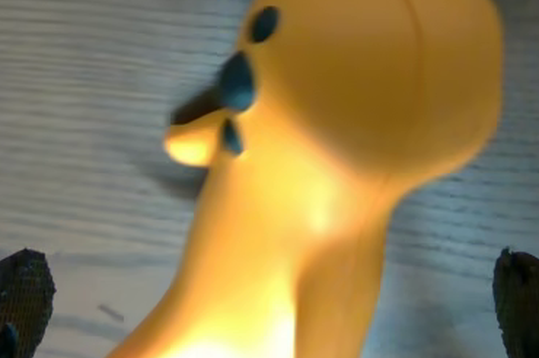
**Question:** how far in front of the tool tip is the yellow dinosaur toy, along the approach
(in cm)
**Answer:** 1.6 centimeters

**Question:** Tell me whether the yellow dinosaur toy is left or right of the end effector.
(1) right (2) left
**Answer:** 1

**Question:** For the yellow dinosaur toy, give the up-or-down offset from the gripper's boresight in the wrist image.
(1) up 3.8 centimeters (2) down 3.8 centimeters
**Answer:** 1

